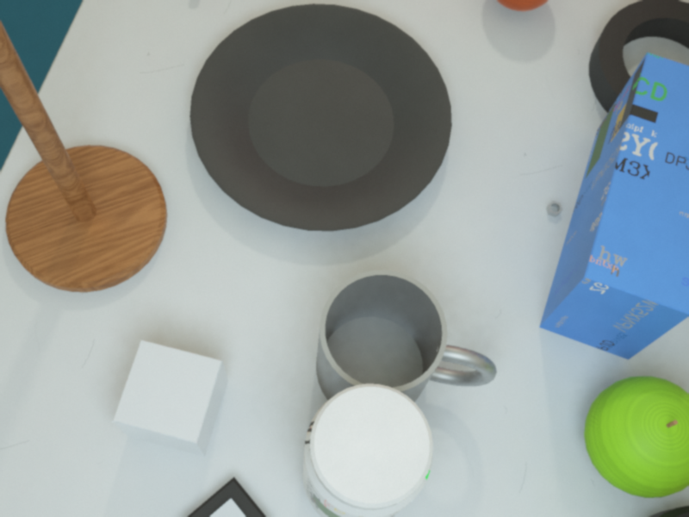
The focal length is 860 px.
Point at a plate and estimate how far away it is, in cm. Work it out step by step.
Pixel: (320, 117)
Edges: (190, 112), (451, 122)
Size in pixels = sqrt((451 - 190)^2 + (122 - 112)^2) = 261 px
Real size: about 18.6 cm
Distance = focal length * real size / size in pixels = 860 * 18.6 / 261 = 61.3 cm
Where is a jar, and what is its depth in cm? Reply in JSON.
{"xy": [366, 453], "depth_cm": 42.8}
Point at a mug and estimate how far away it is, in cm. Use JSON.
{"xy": [390, 339], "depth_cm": 57.0}
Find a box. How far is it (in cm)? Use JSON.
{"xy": [630, 221], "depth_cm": 50.5}
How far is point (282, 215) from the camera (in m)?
0.58
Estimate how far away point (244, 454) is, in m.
0.54
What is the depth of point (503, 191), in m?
0.62
